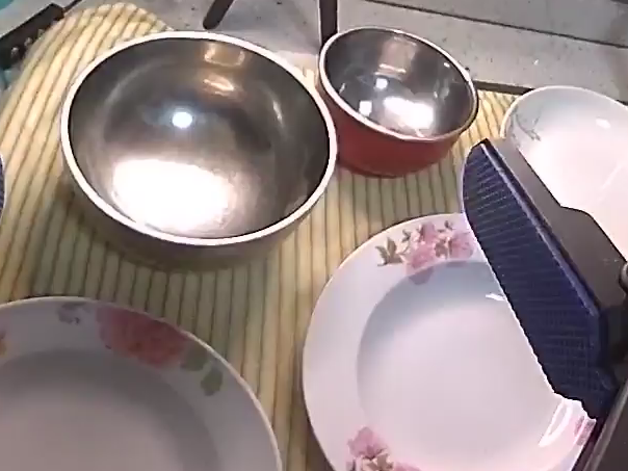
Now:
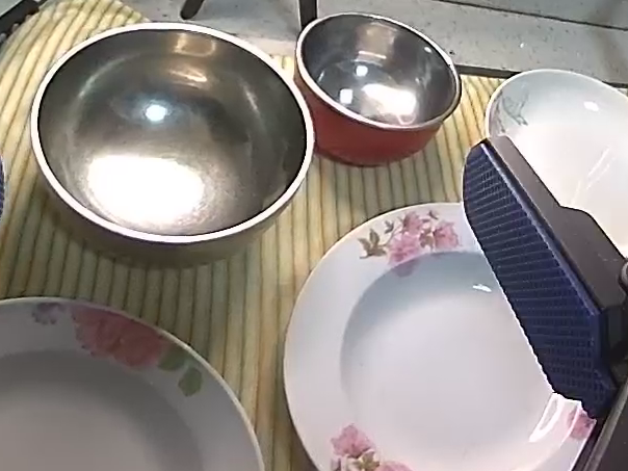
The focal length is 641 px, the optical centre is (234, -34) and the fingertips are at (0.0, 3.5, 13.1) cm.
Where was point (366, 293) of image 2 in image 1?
[382, 300]
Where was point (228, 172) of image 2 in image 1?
[251, 179]
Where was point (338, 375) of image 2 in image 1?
[354, 380]
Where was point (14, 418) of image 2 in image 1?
[35, 416]
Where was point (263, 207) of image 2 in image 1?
[284, 214]
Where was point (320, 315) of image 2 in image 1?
[338, 321]
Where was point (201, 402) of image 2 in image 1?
[220, 403]
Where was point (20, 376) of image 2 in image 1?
[43, 375]
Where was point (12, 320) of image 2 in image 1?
[37, 319]
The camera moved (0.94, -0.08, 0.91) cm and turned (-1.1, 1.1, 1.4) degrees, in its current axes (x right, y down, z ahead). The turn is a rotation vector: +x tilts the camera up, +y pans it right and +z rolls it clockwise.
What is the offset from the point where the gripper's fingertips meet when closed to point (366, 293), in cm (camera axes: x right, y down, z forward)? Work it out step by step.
Same point in image 1: (382, 300)
Lens distortion: too large to triangulate
Depth ~ 30.5 cm
Right of the camera ~ 7.0 cm
Down from the camera ~ 17.4 cm
Offset = (right, down, depth) - fingertips = (7.0, 17.4, 30.5) - (0.0, 3.5, 13.1) = (7.0, 13.9, 17.4) cm
Between the fingers? no
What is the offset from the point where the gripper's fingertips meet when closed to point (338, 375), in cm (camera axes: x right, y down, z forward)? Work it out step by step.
Same point in image 1: (354, 380)
Lens distortion: too large to triangulate
Depth ~ 26.3 cm
Right of the camera ~ 5.1 cm
Down from the camera ~ 19.9 cm
Offset = (right, down, depth) - fingertips = (5.1, 19.9, 26.3) - (0.0, 3.5, 13.1) = (5.1, 16.4, 13.2) cm
Between the fingers? no
